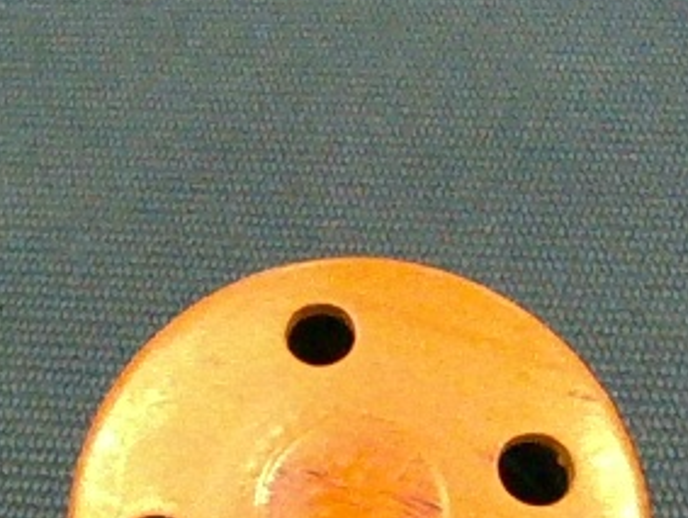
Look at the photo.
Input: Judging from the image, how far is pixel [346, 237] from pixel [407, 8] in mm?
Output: 59 millimeters
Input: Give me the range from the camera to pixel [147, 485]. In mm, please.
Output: 76 millimeters
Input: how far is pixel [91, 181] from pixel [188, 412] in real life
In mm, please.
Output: 115 millimeters
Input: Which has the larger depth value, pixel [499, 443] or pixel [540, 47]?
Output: pixel [540, 47]
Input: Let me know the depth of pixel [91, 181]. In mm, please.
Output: 185 millimeters
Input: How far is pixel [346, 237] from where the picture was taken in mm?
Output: 179 millimeters
